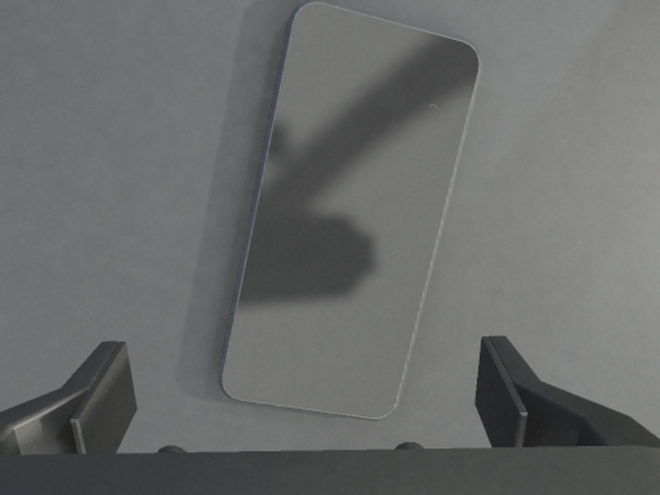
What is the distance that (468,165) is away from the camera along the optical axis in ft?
0.68

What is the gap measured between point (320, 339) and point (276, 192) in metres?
0.06

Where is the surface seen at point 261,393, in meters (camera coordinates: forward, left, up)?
(0.204, 0.025, -0.053)

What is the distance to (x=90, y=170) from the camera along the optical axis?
19.0 centimetres

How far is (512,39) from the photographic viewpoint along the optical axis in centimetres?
20.2

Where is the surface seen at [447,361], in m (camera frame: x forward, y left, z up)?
(0.221, -0.046, -0.044)

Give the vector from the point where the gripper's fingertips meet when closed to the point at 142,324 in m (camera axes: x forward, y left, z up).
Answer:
(0.068, 0.061, 0.002)

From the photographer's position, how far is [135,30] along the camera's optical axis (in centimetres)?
18.4

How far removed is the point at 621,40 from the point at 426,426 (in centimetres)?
16.3

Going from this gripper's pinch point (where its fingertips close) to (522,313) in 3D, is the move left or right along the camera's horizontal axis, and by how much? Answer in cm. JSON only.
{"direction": "right", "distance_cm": 8.1}

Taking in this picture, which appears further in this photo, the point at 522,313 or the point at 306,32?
the point at 522,313

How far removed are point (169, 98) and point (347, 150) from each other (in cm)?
6.2

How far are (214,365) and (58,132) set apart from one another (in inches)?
3.79

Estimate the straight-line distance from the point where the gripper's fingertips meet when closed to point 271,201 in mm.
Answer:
75

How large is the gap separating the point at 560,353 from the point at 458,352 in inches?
1.69

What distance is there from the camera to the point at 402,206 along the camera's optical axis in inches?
7.84

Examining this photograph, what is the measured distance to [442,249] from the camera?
213 millimetres

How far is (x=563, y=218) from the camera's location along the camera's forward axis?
8.56 inches

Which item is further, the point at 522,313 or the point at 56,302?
the point at 522,313

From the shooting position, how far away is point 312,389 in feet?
0.68

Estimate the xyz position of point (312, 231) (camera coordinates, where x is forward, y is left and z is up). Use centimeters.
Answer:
(19.6, 0.6, 0.6)

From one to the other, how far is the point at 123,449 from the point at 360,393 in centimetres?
9.0

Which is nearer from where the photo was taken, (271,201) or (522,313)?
(271,201)

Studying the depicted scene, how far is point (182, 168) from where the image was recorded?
0.637ft
